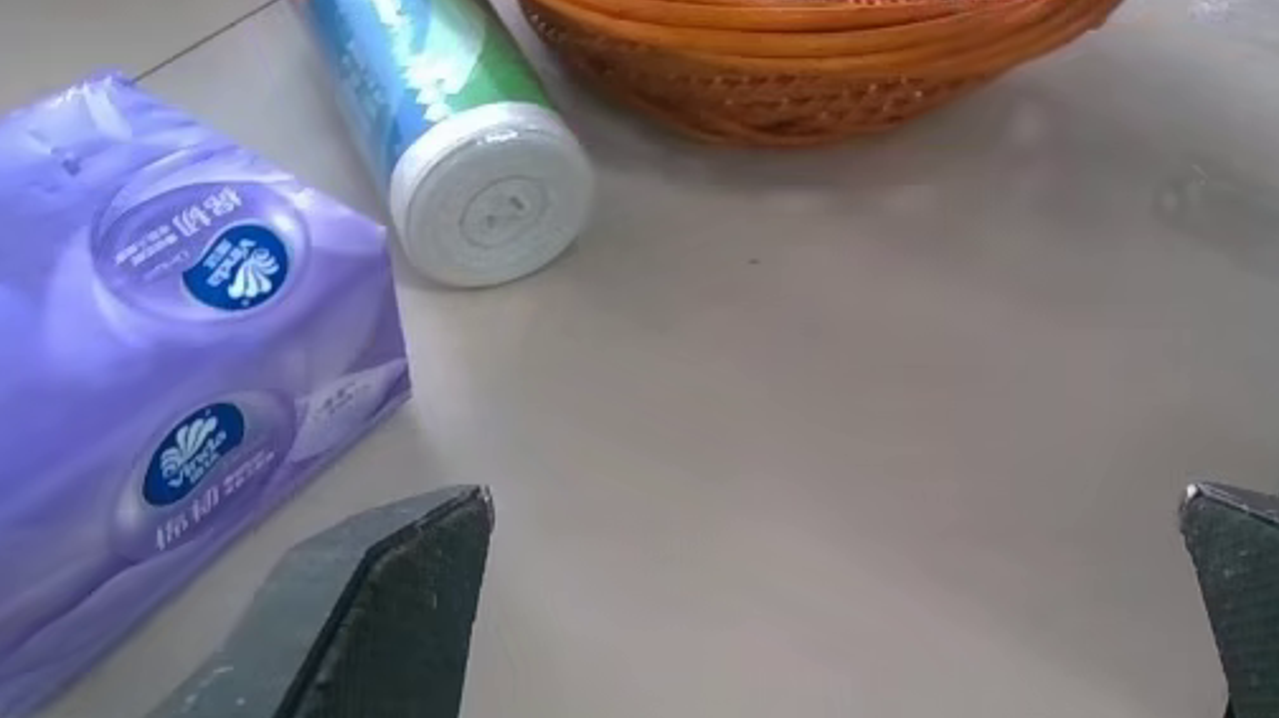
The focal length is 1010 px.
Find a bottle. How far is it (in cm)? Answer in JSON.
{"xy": [437, 79], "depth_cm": 27.0}
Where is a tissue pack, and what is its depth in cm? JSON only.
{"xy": [133, 369], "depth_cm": 19.4}
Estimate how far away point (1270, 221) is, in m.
0.360
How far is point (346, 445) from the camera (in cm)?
25.3
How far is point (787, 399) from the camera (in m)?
0.286
